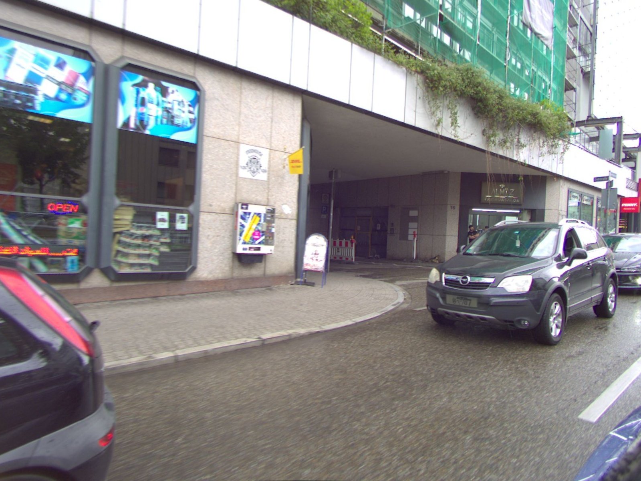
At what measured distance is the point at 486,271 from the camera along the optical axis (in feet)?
18.4

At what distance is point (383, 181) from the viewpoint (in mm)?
21984

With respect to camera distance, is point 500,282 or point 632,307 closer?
point 500,282

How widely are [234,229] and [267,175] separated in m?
1.44

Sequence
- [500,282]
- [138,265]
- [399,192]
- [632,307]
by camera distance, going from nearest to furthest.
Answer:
[500,282], [138,265], [632,307], [399,192]

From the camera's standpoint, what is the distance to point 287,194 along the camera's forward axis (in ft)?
30.6

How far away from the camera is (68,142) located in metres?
6.33

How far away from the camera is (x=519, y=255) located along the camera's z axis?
613 centimetres

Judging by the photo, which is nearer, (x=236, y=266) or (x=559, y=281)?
(x=559, y=281)

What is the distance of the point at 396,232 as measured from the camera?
21.3 metres

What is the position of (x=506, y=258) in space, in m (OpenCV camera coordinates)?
(2.74, 0.25, 5.99)

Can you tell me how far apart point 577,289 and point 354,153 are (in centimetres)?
1175

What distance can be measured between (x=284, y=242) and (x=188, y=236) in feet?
7.83

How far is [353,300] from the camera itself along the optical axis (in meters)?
8.40

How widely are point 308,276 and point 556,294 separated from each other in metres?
6.57

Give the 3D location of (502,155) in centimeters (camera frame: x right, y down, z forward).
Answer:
(711, -321, 1593)

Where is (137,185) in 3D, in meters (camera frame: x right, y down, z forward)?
(-4.68, -1.34, 9.92)

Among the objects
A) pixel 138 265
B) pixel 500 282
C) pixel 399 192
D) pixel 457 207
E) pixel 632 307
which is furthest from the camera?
pixel 399 192

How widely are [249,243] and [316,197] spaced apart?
57.8 feet

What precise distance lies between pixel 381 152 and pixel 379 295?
8.68 meters

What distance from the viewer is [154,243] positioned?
735 centimetres

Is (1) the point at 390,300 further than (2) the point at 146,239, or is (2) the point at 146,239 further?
(1) the point at 390,300

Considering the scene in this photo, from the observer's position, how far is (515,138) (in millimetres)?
15537
